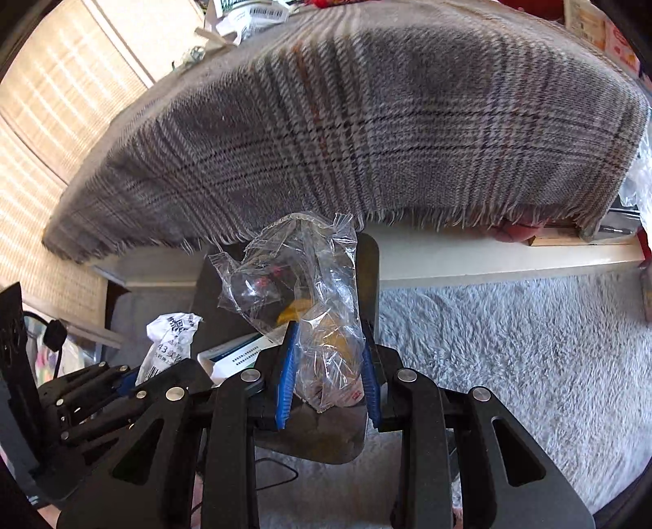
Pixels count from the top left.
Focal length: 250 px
**Question:** Can you measure the pale shaggy rug at (x=509, y=346) to the grey plaid tablecloth at (x=346, y=130)? Answer in m. Answer in a sentence.
**Answer:** distance from the pale shaggy rug at (x=509, y=346) to the grey plaid tablecloth at (x=346, y=130) is roughly 0.410 m

**Question:** What's the length of the vector from the bin at (x=369, y=261) to the point at (x=530, y=341)? Answer in m. Answer in a sentence.
**Answer:** The 3D distance between the bin at (x=369, y=261) and the point at (x=530, y=341) comes to 0.357 m.

**Question:** Checking: how far is the grey plaid tablecloth at (x=346, y=130) from my camera right now? Answer in m. Answer in a sentence.
**Answer:** The distance between the lens and the grey plaid tablecloth at (x=346, y=130) is 0.132 m.

**Question:** As seen in the photo, which lies farther from the camera: the bin at (x=369, y=261) or the pale shaggy rug at (x=509, y=346)? Answer in a sentence.
**Answer:** Comparing the pale shaggy rug at (x=509, y=346) and the bin at (x=369, y=261), the more distant object is the pale shaggy rug.

**Question:** How far away from the viewer does the point at (x=241, y=215) sit? Answer in m. Answer in a sentence.
**Answer:** Seen from the camera, the point at (x=241, y=215) lies at a depth of 0.214 m.

